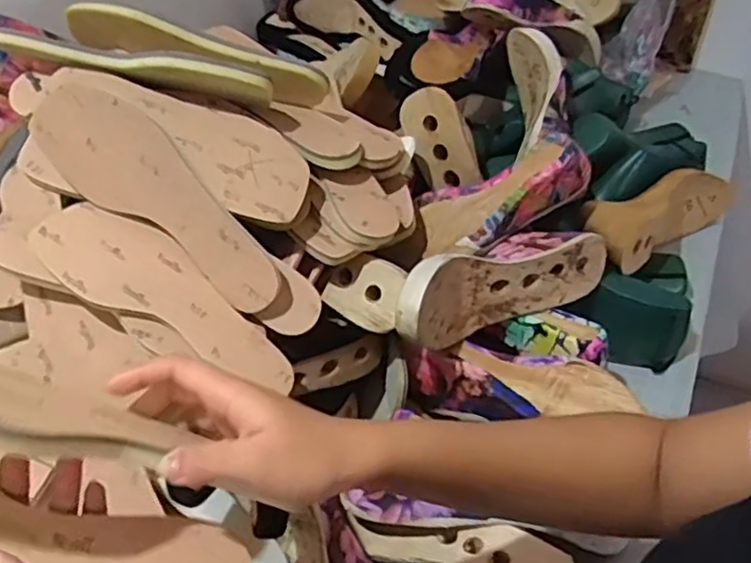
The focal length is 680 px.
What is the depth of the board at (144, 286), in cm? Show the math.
Edges: (29, 237), (292, 369)
Physical size ≈ 23.1 cm
Size in the image = √((292 - 29)² + (369 - 237)²) = 294 px
Depth = focal length · physical size / size in the image = 680 · 23.1 / 294 = 53.4 cm
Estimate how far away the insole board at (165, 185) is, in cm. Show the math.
Edges: (46, 95), (274, 297)
Physical size ≈ 24.6 cm
Size in the image = √((274 - 46)² + (297 - 95)²) = 305 px
Depth = focal length · physical size / size in the image = 680 · 24.6 / 305 = 54.8 cm
